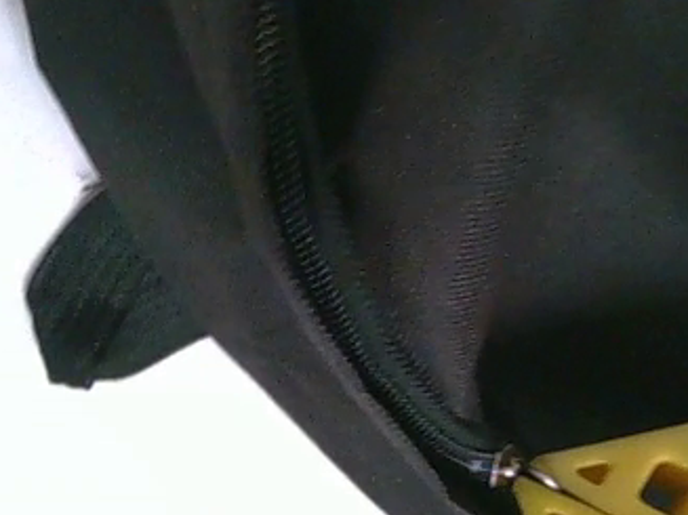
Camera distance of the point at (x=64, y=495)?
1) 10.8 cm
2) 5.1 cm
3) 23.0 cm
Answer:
3) 23.0 cm
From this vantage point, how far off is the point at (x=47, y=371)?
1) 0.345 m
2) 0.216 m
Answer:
2) 0.216 m
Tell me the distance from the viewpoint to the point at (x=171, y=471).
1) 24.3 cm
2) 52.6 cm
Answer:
1) 24.3 cm
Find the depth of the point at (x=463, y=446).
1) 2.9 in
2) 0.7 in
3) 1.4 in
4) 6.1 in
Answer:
4) 6.1 in
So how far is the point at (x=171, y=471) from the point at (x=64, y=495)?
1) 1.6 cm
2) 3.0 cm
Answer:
2) 3.0 cm
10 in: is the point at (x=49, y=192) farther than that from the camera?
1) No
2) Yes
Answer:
1) No
